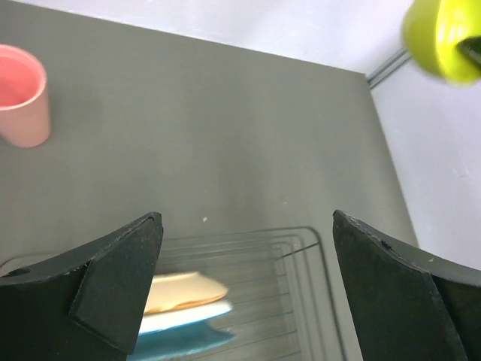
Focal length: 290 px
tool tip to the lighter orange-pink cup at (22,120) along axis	20.4 cm
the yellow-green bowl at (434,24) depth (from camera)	26.5 cm
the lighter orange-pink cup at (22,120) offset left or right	left by 27.7 cm
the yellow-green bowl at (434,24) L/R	right
